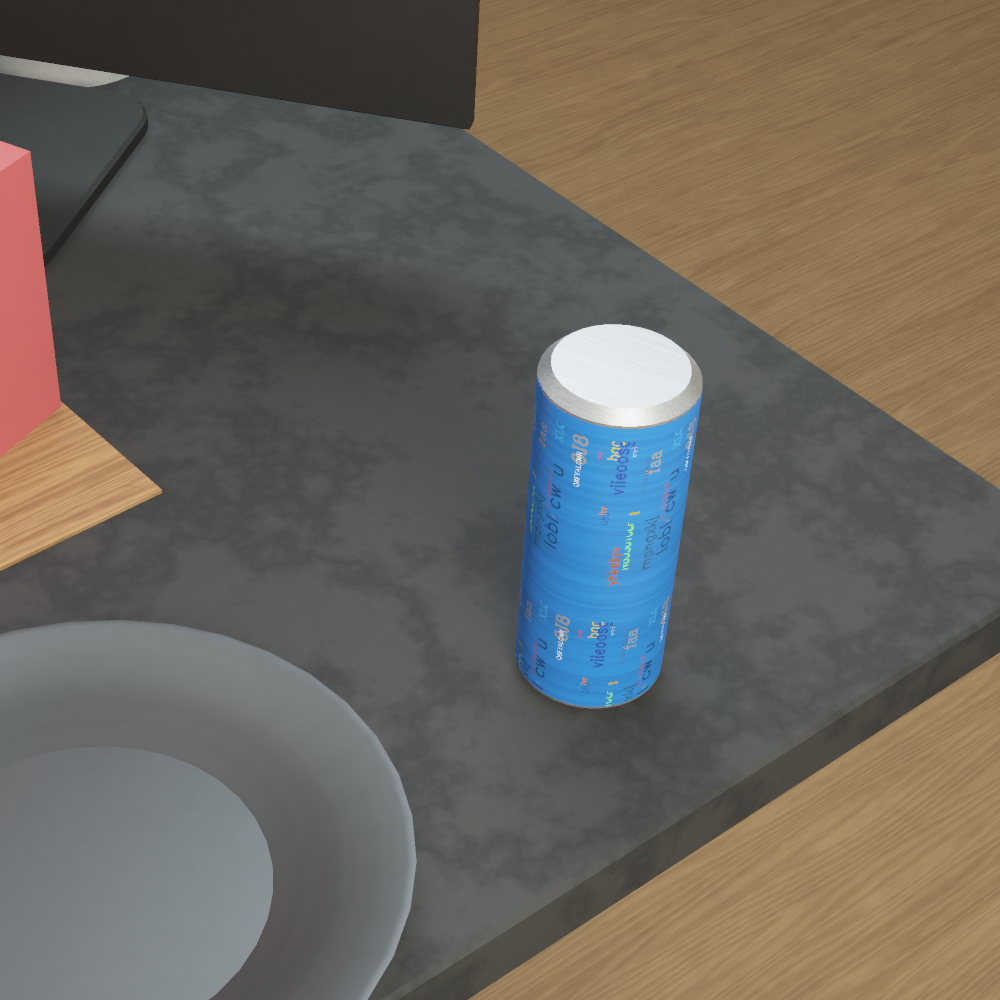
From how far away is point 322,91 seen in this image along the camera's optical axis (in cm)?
85.5

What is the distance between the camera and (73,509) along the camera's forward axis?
2.456 feet

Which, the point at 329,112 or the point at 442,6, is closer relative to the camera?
the point at 442,6

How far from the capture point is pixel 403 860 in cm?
60.3

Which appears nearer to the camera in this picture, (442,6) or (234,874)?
(234,874)

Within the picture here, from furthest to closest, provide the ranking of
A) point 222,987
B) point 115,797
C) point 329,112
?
point 329,112 → point 115,797 → point 222,987

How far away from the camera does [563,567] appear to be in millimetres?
640

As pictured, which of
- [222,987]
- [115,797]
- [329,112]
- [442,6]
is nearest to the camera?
[222,987]

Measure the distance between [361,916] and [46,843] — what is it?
0.11 meters

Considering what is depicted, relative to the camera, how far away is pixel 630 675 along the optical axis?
26.46 inches

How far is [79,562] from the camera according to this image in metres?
0.73

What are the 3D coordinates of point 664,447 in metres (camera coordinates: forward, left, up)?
(0.607, -0.052, 0.017)

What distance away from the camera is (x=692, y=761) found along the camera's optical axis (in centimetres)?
66.7

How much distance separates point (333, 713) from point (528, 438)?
191 mm

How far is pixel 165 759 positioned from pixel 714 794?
0.19 metres

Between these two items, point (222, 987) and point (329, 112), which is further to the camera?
point (329, 112)

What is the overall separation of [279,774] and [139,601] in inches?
4.28

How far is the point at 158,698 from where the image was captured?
26.07 inches

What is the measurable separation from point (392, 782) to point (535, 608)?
0.08 meters

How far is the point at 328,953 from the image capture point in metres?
0.58

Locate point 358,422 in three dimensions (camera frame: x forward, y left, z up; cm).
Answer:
(80.2, 5.9, 3.2)

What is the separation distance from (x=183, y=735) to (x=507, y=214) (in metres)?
0.37

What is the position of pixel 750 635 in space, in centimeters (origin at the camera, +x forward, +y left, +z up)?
(71.6, -9.3, -5.0)
